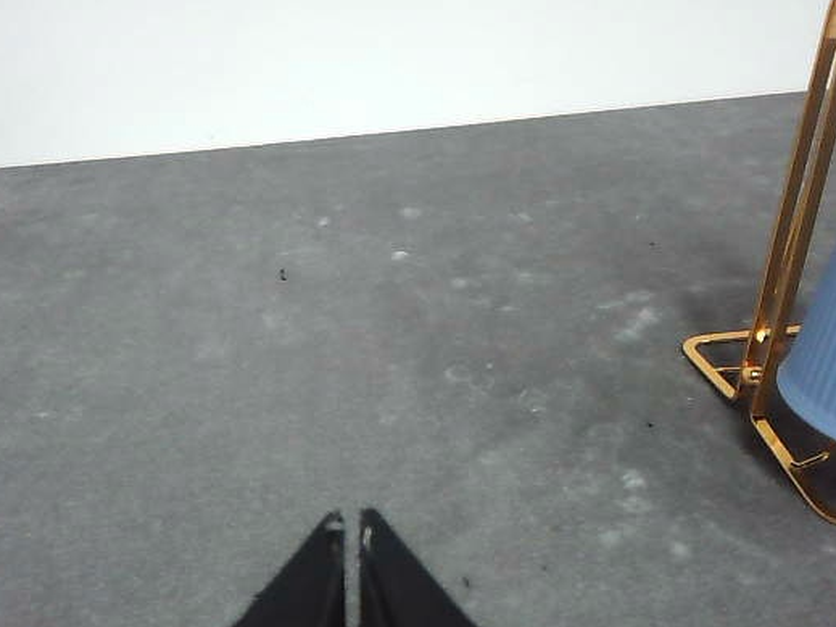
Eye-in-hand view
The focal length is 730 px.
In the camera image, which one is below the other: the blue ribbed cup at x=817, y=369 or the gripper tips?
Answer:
The gripper tips appear below the blue ribbed cup at x=817, y=369 in the camera image.
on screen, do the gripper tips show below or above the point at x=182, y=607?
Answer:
In the picture, the gripper tips are above the point at x=182, y=607.
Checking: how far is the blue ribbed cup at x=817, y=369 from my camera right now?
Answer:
23.0 centimeters.
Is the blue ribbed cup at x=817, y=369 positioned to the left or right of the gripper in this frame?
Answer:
Pretty sure it's right.
